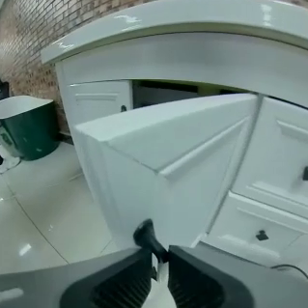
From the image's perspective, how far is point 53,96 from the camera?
1367 millimetres

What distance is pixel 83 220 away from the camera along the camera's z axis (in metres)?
0.747

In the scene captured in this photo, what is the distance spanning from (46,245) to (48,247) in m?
0.018

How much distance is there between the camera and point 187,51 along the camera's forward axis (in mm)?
245

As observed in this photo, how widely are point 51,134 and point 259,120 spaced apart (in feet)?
5.739

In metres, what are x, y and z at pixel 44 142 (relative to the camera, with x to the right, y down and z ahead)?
(-1.136, -0.149, 1.342)

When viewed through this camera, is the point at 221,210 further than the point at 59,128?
No

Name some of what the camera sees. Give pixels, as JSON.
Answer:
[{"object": "door panel", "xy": [167, 169]}]

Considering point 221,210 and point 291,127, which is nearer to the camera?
point 291,127

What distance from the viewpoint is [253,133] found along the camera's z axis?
244 millimetres

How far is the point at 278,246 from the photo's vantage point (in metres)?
0.289

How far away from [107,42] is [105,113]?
19.5 centimetres

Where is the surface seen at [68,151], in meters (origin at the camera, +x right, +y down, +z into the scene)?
(-0.882, -0.047, 1.412)

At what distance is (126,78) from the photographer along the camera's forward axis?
0.343 m

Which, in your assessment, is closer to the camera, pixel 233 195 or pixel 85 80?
pixel 233 195

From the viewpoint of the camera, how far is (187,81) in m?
0.273

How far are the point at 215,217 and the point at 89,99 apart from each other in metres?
0.533

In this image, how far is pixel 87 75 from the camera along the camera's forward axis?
0.403m
